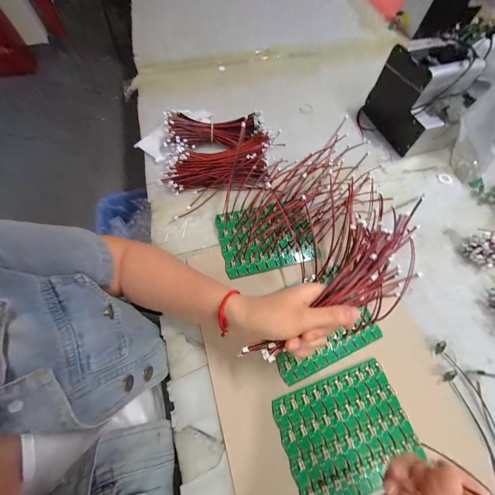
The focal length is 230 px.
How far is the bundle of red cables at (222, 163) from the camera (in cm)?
45.1
